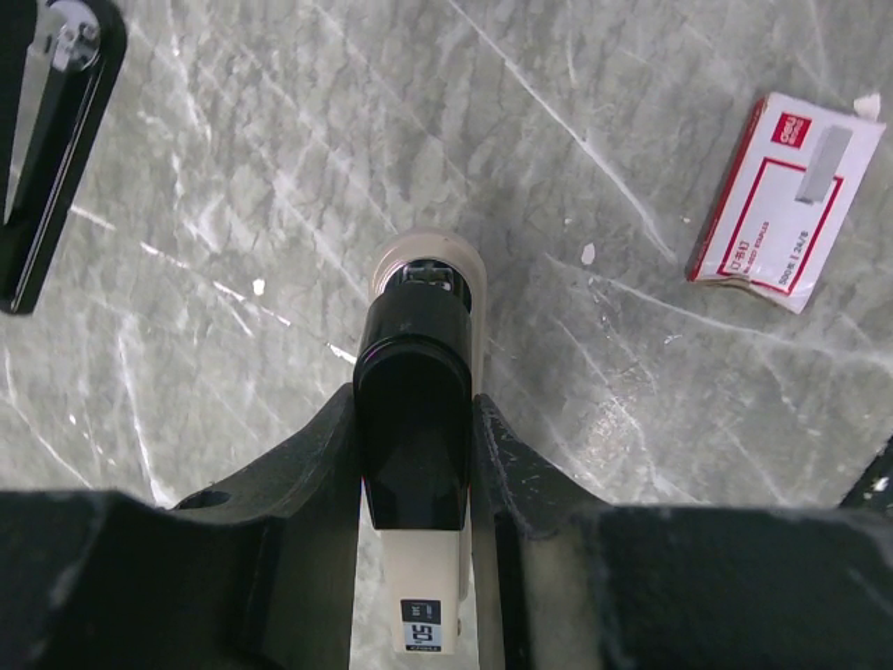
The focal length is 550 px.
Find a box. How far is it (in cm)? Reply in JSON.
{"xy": [804, 154], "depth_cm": 18.5}
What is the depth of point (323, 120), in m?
0.225
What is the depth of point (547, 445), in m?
0.231
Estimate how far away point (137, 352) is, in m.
0.261
